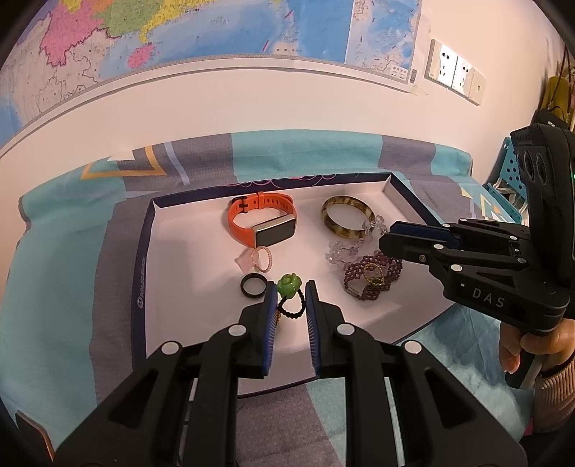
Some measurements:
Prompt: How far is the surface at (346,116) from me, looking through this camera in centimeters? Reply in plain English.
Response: The depth at the surface at (346,116) is 31.2 cm.

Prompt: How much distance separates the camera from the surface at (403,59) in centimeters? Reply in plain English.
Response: From the viewpoint of this photo, the surface at (403,59) is 24.8 cm away.

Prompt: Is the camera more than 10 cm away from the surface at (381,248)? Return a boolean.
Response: True

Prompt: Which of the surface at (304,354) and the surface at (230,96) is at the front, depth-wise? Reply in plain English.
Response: Depth-wise, of the surface at (304,354) and the surface at (230,96), the nearer is the surface at (304,354).

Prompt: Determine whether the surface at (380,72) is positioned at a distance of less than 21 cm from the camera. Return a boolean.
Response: False

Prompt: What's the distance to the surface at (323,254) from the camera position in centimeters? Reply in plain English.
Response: The range from the camera to the surface at (323,254) is 20.2 cm.

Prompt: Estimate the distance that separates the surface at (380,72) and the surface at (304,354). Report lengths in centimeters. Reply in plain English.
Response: The distance of the surface at (380,72) from the surface at (304,354) is about 38.8 cm.

